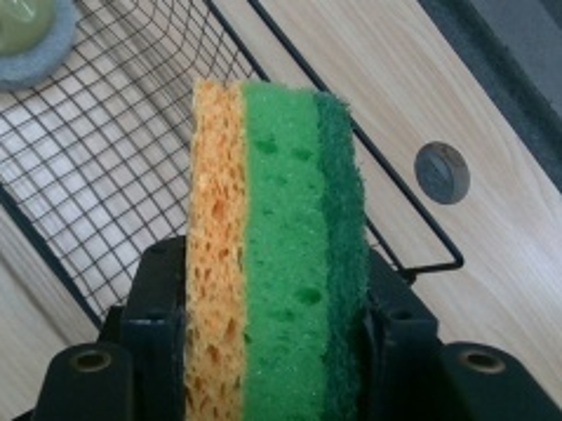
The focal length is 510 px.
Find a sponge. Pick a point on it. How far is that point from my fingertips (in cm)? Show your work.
Where the fingertips would meet: pixel (253, 274), depth: about 11.2 cm
Sponge: pixel (273, 238), depth: about 7.9 cm
Forward = object depth - fingertip depth = 7.9 - 11.2 = -3.3 cm
Right of the fingertips: about 0.1 cm
Down from the fingertips: about -0.7 cm
Total distance = sqrt(forward^2 + right^2 + down^2) = sqrt((-3.3)^2 + 0.1^2 + (-0.7)^2) = 3.4 cm
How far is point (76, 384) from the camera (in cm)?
6.5
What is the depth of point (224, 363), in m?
0.076
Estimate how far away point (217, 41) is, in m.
0.347
